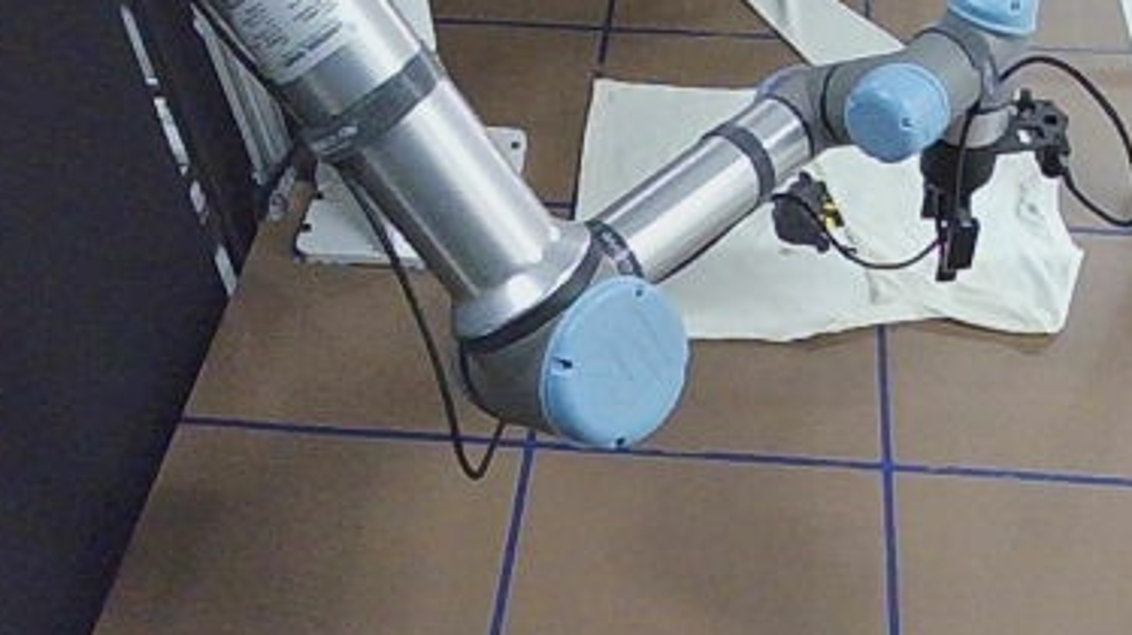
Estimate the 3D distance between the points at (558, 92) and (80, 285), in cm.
75.1
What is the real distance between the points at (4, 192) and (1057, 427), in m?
1.078
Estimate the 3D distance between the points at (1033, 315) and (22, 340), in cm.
108.8
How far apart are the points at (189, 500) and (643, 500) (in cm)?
48.8
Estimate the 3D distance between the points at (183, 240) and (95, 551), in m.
0.391
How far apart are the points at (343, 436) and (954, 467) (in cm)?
68.2
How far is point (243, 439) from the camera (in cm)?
125.1
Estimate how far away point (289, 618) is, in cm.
112.5
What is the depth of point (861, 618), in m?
1.124
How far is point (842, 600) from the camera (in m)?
1.136
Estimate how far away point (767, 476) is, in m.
1.227
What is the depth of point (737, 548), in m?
1.172
